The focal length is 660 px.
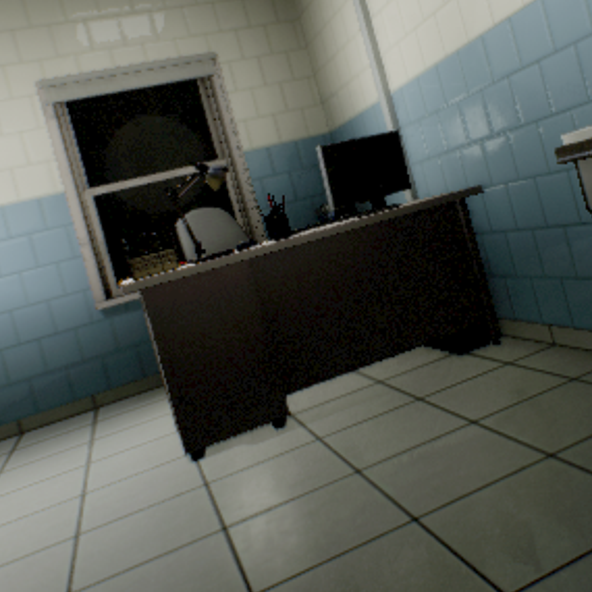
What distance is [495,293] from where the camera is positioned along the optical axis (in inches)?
147

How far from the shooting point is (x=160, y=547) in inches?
96.0

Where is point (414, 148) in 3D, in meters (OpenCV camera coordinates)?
(0.77, -0.96, 4.13)

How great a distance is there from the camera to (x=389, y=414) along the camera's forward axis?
305 centimetres

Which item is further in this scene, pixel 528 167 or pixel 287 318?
pixel 287 318

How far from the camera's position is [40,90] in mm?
4973

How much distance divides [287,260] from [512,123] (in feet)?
4.24

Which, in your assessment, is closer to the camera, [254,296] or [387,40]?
[254,296]

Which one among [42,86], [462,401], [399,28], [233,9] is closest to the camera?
[462,401]

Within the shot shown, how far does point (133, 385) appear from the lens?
5.25 metres

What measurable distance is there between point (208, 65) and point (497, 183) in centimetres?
286

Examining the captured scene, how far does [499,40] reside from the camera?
2950 millimetres

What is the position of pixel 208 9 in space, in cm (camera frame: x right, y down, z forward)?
(-70, -235, 525)

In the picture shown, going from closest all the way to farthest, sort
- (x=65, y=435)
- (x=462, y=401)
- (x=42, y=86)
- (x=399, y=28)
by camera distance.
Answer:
(x=462, y=401)
(x=399, y=28)
(x=65, y=435)
(x=42, y=86)

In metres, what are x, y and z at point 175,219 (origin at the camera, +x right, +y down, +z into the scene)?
(-0.94, -0.65, 5.40)

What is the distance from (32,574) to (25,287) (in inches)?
113

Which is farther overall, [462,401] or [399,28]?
[399,28]

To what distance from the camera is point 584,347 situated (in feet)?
10.1

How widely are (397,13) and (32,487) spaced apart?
3264 millimetres

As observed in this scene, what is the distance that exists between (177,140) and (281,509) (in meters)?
3.73

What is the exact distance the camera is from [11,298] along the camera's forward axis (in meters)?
5.04

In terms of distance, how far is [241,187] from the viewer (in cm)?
539

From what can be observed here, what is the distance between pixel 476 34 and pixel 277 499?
231 centimetres
